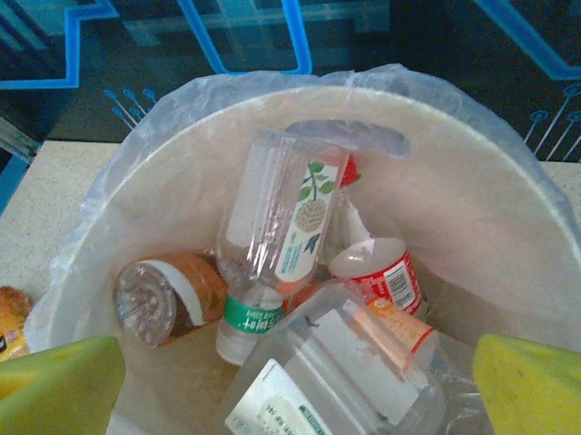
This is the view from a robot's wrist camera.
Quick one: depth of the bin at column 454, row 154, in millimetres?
It's about 197 millimetres away.
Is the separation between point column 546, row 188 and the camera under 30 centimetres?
Yes.
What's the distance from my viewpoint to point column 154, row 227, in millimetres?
That's 247 millimetres.
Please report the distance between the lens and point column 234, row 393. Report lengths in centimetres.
I'd say 21.1 centimetres.
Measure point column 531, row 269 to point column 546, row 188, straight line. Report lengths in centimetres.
Around 4.0 centimetres.
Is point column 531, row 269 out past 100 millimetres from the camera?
Yes.
